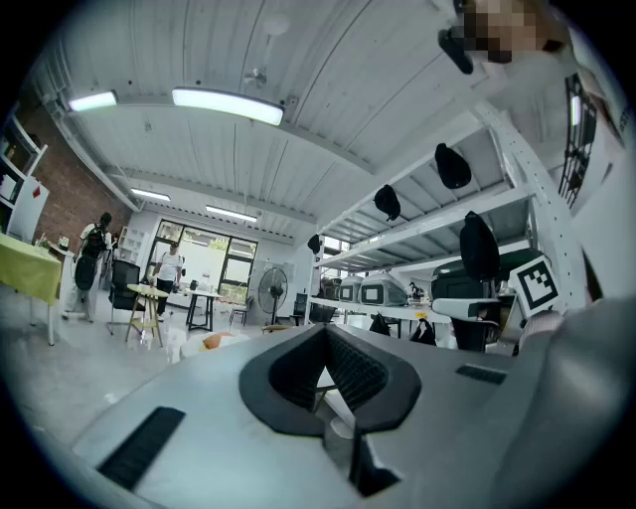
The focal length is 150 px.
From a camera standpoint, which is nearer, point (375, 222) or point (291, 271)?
point (375, 222)

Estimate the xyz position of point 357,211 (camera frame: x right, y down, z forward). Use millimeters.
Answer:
(348, -393, 1381)

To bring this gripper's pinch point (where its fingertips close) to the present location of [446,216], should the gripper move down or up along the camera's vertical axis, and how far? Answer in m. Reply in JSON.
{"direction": "up", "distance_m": 0.224}

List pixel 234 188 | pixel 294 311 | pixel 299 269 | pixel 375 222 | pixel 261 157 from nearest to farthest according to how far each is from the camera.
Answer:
pixel 375 222 < pixel 261 157 < pixel 234 188 < pixel 294 311 < pixel 299 269

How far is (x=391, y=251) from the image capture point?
3.642ft

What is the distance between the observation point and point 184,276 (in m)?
3.733

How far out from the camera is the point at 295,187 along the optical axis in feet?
8.824

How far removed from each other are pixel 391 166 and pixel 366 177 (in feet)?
1.623

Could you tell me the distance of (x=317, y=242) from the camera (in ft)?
6.168

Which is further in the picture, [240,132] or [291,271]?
[291,271]

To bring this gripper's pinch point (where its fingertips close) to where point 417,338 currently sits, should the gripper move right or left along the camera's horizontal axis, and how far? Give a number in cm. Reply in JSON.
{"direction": "right", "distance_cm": 42.3}

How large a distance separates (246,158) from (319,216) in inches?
80.45

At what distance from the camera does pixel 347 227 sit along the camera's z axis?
1.724 meters

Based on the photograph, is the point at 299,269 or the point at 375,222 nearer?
the point at 375,222

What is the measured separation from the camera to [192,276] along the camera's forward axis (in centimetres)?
385.5

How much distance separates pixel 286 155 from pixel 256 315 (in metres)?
3.892

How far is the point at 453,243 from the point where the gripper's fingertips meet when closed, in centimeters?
111.3

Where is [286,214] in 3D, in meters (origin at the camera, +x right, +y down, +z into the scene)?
(-0.783, -0.878, 3.336)

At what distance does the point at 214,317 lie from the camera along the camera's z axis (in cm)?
335.2

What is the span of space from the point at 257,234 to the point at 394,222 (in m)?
4.376

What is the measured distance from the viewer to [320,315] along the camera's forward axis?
228.4 cm

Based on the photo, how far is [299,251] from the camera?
5339mm

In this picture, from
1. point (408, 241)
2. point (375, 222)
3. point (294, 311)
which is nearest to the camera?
point (408, 241)

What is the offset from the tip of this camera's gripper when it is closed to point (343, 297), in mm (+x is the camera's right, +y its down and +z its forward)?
(215, 396, 1327)

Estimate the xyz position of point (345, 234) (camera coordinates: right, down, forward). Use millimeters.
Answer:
(318, -237, 1914)

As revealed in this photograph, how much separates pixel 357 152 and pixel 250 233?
13.392ft

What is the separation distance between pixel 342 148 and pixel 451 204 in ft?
4.820
